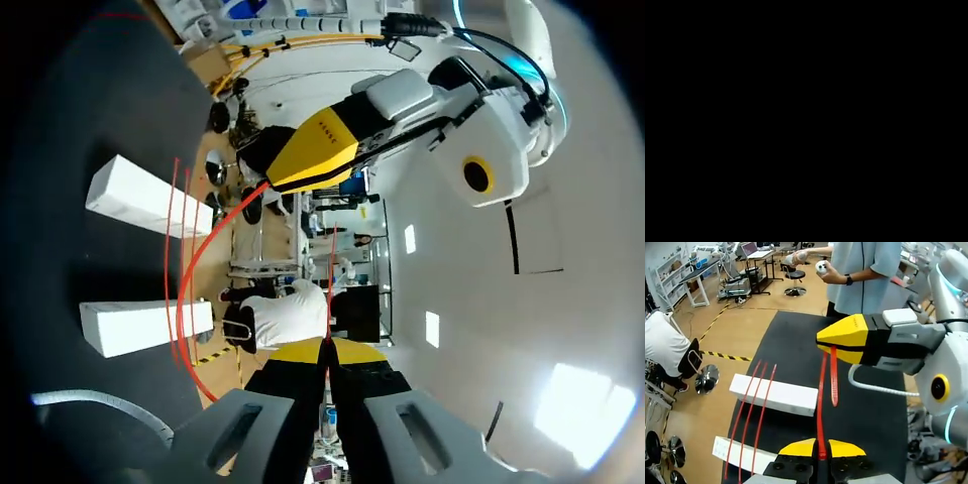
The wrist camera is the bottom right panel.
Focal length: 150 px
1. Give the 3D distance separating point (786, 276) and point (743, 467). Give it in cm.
~237.8 centimeters
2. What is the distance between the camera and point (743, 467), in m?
~0.290 meters
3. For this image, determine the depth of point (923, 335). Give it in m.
~0.105 meters
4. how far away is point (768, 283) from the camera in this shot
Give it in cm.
~254.3 centimeters
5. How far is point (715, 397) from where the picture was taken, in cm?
~131.7 centimeters
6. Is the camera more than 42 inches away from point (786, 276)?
yes
